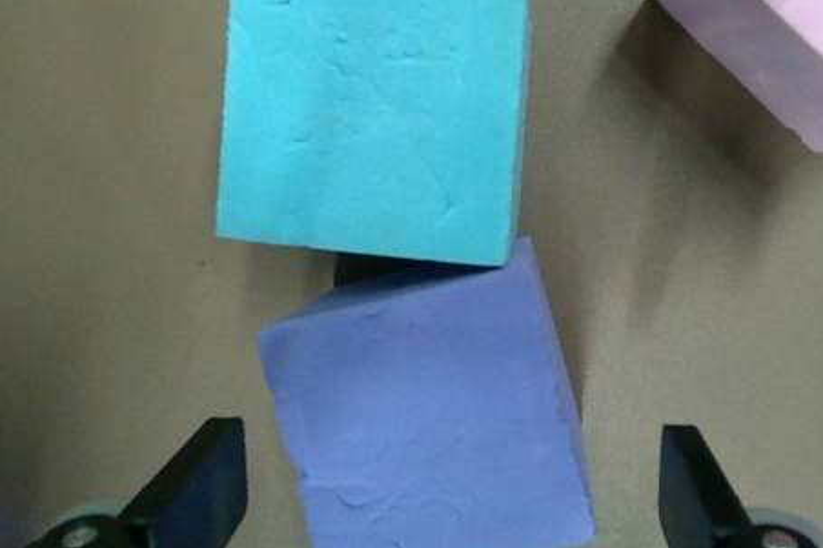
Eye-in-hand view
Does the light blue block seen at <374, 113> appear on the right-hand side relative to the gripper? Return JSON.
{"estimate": false}
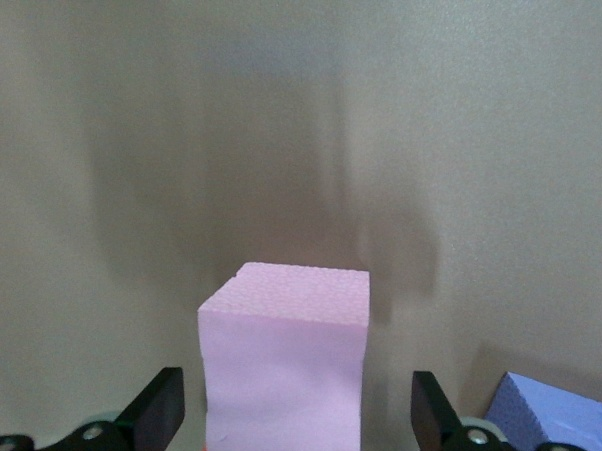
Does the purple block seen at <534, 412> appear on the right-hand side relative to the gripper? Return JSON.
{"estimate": true}
